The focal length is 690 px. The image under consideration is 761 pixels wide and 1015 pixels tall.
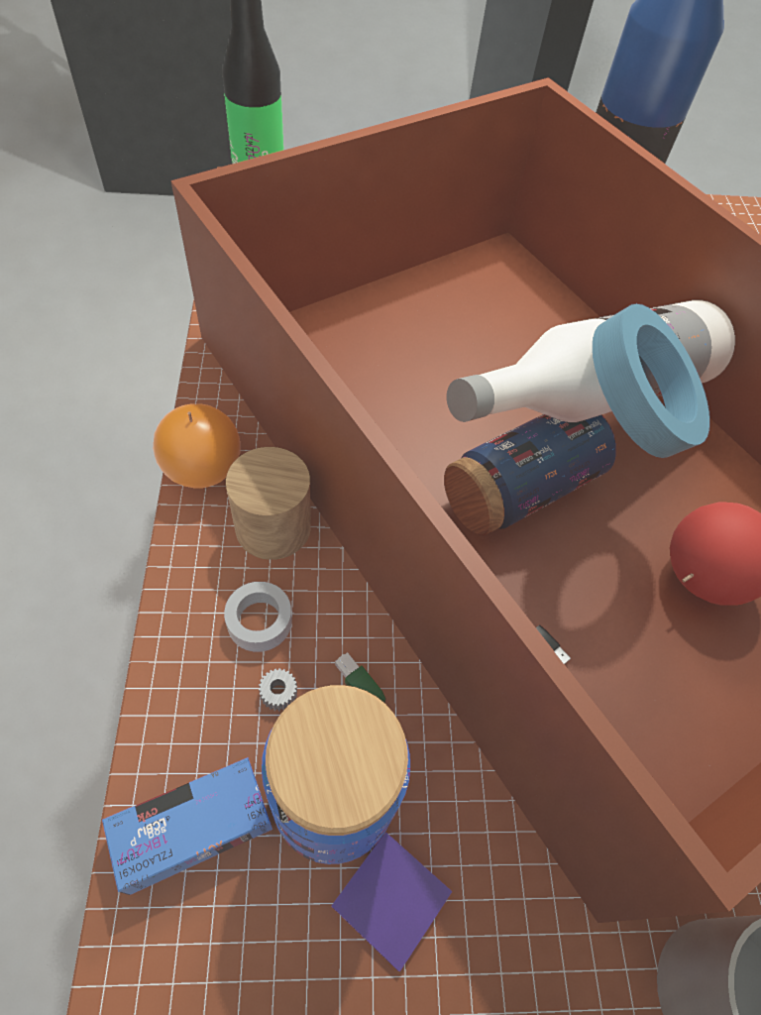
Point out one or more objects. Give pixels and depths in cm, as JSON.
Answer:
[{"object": "bottle", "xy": [571, 372], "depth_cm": 50.2}, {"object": "box", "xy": [184, 827], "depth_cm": 43.0}]

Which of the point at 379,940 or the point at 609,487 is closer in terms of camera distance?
the point at 379,940

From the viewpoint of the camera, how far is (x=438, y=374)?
0.69 meters

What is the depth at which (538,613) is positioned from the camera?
55.8cm

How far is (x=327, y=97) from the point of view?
212.2cm

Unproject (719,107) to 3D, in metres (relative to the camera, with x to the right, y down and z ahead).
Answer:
(1.116, -1.315, 2.270)

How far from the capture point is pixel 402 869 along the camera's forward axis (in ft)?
1.47

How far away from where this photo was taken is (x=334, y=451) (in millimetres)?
494

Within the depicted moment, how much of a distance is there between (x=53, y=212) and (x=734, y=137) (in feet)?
6.67

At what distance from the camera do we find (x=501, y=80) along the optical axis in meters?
1.73

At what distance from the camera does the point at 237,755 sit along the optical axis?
48.5cm

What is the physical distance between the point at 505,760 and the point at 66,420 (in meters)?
1.22

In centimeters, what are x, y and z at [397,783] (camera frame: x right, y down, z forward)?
(0.9, 14.5, 36.2)

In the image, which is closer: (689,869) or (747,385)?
(689,869)

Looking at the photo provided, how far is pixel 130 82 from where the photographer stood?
1565 mm

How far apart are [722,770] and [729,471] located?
28.3 cm

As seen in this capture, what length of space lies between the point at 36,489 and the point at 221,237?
954mm

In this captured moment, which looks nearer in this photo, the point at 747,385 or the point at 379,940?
the point at 379,940
